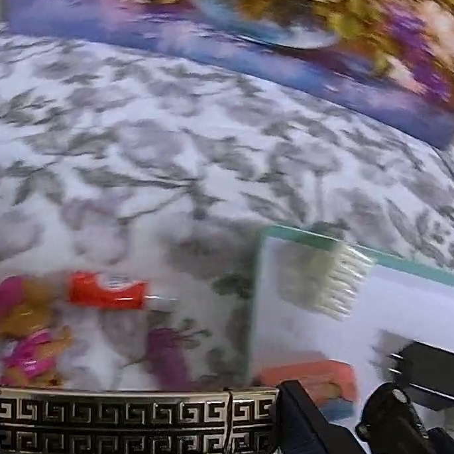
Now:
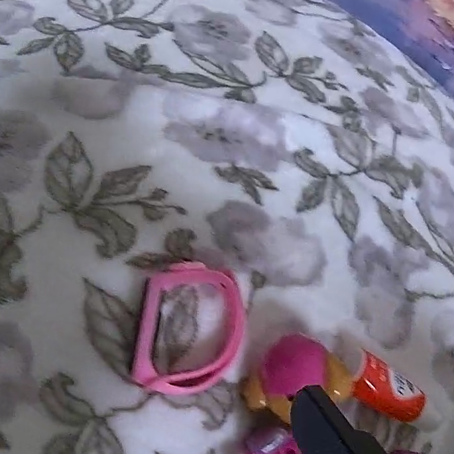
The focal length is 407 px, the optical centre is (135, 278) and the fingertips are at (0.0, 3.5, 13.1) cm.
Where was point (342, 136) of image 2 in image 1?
[40, 139]
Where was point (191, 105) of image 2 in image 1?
out of view
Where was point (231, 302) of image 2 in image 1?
out of view
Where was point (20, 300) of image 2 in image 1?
out of view
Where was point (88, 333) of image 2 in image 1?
out of view
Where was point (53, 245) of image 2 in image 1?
out of view
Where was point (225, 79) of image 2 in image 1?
out of view
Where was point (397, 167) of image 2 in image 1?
[91, 137]
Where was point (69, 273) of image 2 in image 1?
out of view
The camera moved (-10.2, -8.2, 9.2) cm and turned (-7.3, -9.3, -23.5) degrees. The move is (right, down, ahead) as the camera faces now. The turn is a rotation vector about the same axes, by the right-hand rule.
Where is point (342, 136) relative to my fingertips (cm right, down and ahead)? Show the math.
Match in image 1: (40, 139)
Lens distortion: too large to triangulate
Depth by eye ≈ 22.4 cm
Right of the camera ≈ 13.2 cm
Down from the camera ≈ -9.0 cm
From the fingertips = (right, down, depth) - fingertips = (13.2, -9.0, 22.4) - (0.0, 3.5, 13.1) = (13.2, -12.5, 9.3) cm
If I closed now, would that point be between the fingertips? no
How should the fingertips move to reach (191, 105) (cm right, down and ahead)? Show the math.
Match in image 1: out of view, so can't triangulate
Depth by eye ≈ 22.0 cm
Right of the camera ≈ 3.3 cm
Down from the camera ≈ -10.1 cm
From the fingertips = (right, down, depth) - fingertips = (3.3, -10.1, 22.0) - (0.0, 3.5, 13.1) = (3.3, -13.6, 8.9) cm
If I closed now, would that point be between the fingertips? no
